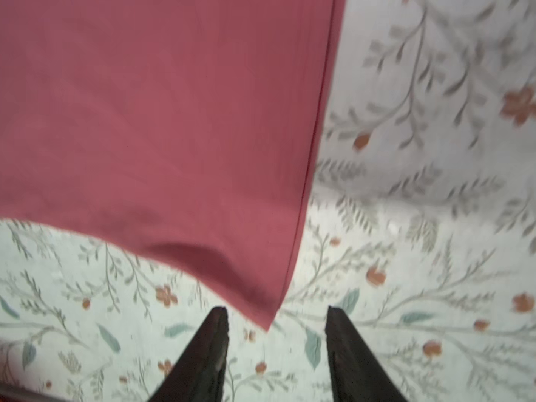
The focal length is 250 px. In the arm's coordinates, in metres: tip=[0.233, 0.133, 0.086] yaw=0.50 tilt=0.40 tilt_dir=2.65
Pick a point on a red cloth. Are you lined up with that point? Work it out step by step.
Red cloth: at (119, 104)
Going straight down, the gripper lands at: (300, 243)
Error right in the picture ≈ -0.125 m
Error up in the picture ≈ 0.086 m
Picture right, in the arm's axes = (cos(yaw), sin(yaw)) = (cos(0.50), sin(0.50)) = (0.878, 0.479)
Picture up, in the arm's axes = (-sin(yaw), cos(yaw)) = (-0.479, 0.878)
Move = error right · picture right + error up · picture up = -0.125 · (0.878, 0.479) + 0.086 · (-0.479, 0.878) = (-0.151, 0.016) m
Goal = tip + move = (0.233, 0.133) + (-0.151, 0.016) = (0.082, 0.149) m
Length of the move = √((-0.151)² + 0.016²) = 0.152 m
Lined up (within 0.02 m)? 0.152 ≥ 0.02, so no
